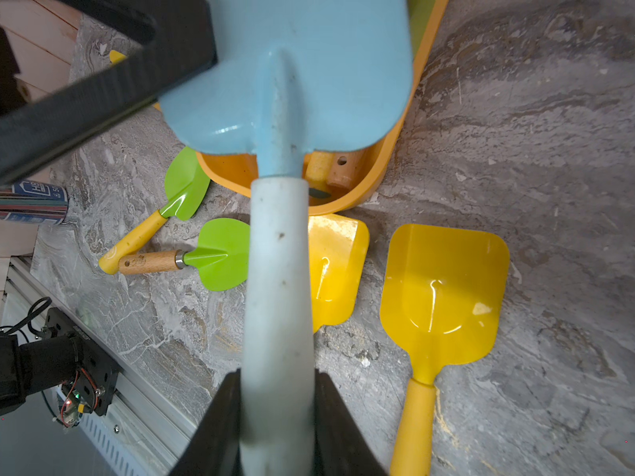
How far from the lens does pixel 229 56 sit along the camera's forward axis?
76 millimetres

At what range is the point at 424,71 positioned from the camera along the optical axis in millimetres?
221

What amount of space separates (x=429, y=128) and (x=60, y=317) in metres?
0.55

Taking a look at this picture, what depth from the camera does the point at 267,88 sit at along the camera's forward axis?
7.6 cm

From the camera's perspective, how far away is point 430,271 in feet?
0.67

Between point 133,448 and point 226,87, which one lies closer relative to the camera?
point 226,87

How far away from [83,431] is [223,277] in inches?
13.26

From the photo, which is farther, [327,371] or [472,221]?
[327,371]

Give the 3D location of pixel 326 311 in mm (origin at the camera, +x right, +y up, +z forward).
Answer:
(6, -58, 232)

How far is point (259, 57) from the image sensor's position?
7.6 centimetres

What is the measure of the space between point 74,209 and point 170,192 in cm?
24.2

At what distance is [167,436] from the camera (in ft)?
0.96

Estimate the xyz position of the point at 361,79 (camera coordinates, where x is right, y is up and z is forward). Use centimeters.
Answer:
(1.2, 4.3, 8.0)

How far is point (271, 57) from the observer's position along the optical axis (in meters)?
0.08

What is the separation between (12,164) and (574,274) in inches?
10.38

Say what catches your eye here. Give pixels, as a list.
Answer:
- white handle [279,288]

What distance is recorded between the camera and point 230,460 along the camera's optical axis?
66 mm

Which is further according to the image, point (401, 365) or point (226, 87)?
point (401, 365)
